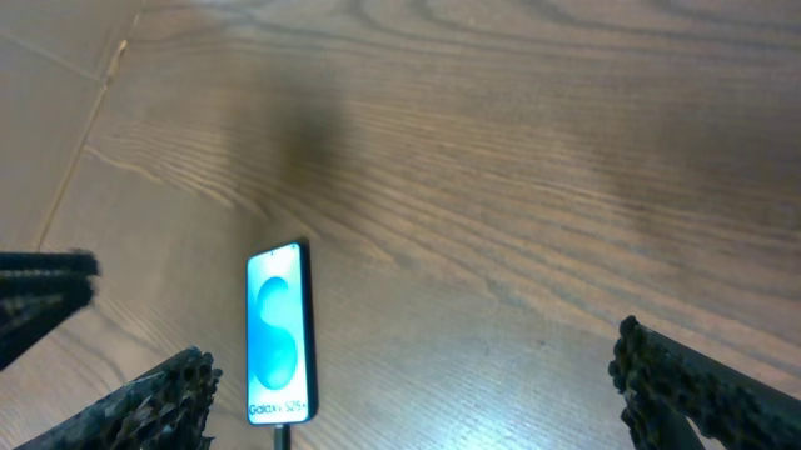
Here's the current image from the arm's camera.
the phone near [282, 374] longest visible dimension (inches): 6.1
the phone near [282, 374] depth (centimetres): 35.6
